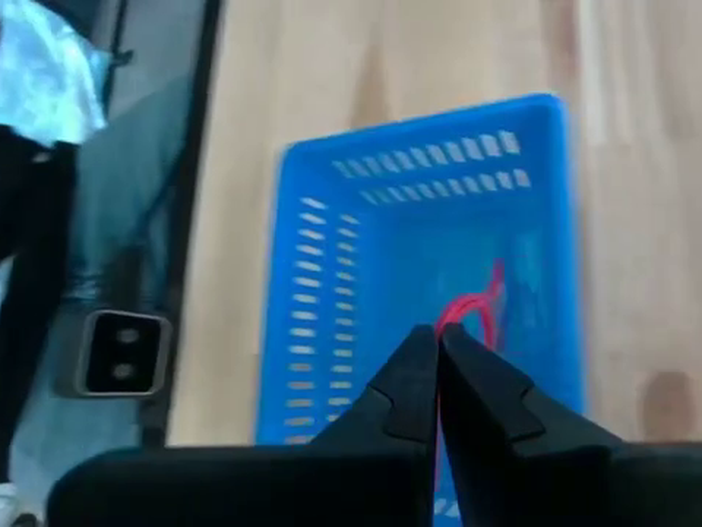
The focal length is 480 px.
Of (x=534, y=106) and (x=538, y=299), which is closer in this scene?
(x=534, y=106)

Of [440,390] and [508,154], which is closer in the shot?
[440,390]

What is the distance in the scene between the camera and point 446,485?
187 mm

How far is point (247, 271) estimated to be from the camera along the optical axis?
275mm

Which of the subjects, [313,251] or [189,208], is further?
[189,208]

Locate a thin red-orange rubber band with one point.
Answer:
[473,305]

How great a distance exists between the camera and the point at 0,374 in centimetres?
47.8

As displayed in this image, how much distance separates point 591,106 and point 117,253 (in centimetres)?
26.0

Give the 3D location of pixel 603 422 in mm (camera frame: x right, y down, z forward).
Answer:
(96, 60, 171)

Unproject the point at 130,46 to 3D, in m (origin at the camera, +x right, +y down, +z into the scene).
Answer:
(-0.844, -0.841, 1.918)

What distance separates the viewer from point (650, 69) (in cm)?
18.8

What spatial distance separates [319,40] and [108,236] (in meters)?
0.34

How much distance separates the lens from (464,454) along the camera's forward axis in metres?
0.08

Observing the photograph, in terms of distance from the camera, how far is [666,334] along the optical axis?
0.17 meters

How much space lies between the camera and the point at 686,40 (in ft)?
0.60

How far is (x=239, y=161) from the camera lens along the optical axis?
299 millimetres

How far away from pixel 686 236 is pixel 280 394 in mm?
167

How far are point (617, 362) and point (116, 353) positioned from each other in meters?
0.24
